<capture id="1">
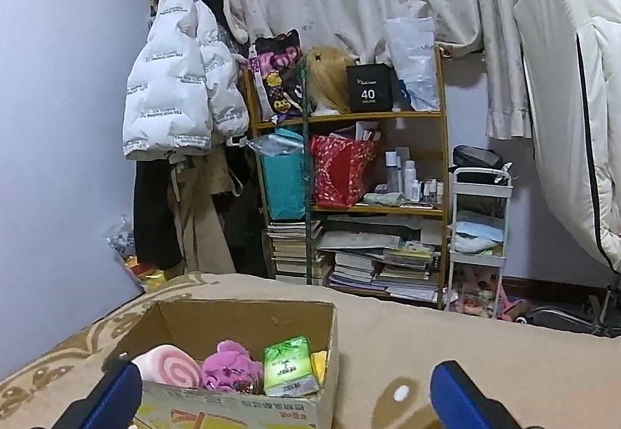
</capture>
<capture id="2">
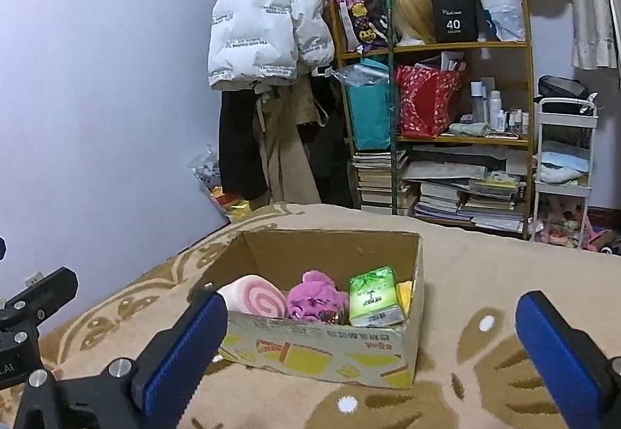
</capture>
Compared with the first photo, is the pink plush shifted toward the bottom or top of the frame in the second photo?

Top

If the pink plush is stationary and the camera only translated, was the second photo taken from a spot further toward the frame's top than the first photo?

No

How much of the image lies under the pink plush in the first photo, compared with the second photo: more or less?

Less

